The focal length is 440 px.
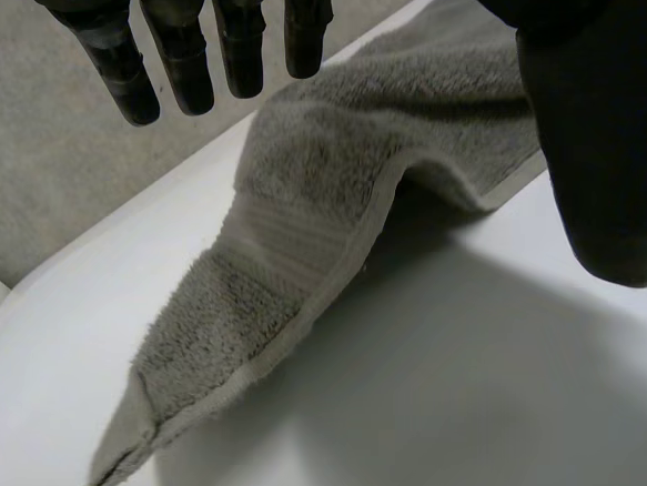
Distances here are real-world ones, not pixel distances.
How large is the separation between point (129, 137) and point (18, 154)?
14.6cm

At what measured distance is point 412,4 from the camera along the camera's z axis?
0.67 m

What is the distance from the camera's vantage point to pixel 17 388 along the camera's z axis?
0.31 meters

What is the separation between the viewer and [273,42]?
0.65 meters

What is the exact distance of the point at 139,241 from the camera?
427 millimetres

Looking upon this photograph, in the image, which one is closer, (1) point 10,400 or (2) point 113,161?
(1) point 10,400

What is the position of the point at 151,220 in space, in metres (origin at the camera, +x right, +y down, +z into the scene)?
(-0.184, -0.024, 0.465)

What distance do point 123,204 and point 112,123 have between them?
118 millimetres

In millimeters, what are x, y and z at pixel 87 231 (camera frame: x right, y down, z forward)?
(-357, -18, 655)

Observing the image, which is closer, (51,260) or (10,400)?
(10,400)

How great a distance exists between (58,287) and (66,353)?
0.19 m

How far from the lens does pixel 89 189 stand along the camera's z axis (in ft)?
2.10

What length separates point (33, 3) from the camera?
21.34 inches

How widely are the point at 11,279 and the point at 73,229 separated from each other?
11.6 cm

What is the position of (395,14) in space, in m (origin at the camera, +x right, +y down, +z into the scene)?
(0.113, -0.359, 0.675)

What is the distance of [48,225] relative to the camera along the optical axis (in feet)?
2.10

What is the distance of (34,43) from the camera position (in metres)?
0.56

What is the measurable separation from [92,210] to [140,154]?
11.1cm

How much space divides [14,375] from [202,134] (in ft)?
1.40

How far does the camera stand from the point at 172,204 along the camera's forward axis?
0.47 m
